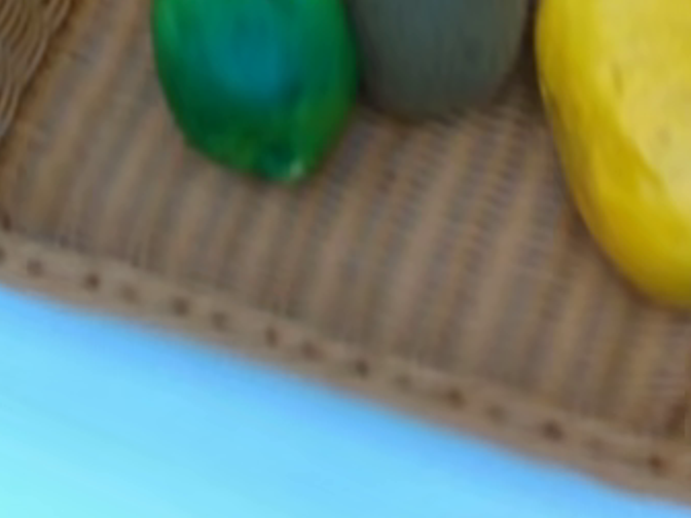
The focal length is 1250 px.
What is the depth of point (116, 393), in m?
0.413
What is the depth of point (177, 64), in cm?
39.8
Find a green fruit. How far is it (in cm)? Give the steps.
Pixel: (256, 62)
Edge pixels: (156, 70), (349, 27)
Apparent span = sqrt((349 - 156)^2 + (70 - 27)^2) = 198 px
Real span ≈ 6.3 cm
Depth = focal length * real span / apparent span = 1250 * 6.3 / 198 = 39.8 cm
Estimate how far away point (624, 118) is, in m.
0.376
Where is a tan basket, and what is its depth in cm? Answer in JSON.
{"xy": [430, 278], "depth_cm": 42.4}
